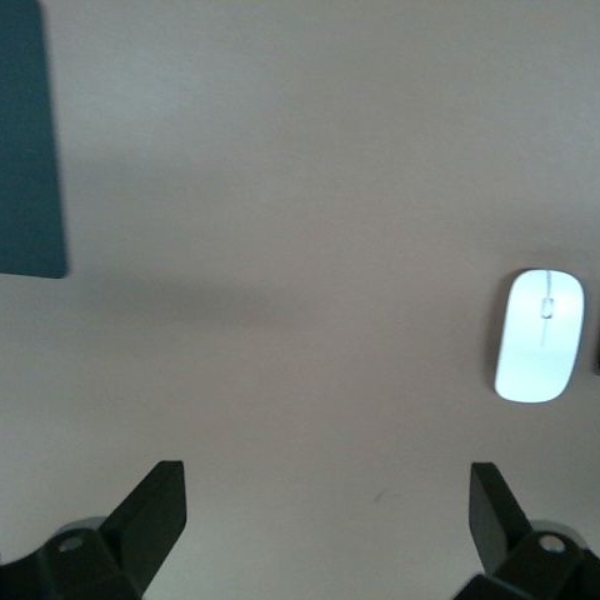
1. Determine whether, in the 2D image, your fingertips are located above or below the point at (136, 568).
The fingertips appear above the point at (136, 568) in the 2D image.
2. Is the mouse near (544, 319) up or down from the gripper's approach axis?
Move the gripper up.
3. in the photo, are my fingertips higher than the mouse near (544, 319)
No.
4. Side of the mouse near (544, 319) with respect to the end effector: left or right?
From what I can see, right.
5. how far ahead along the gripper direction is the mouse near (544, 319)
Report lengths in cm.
Approximately 20.6 centimeters.
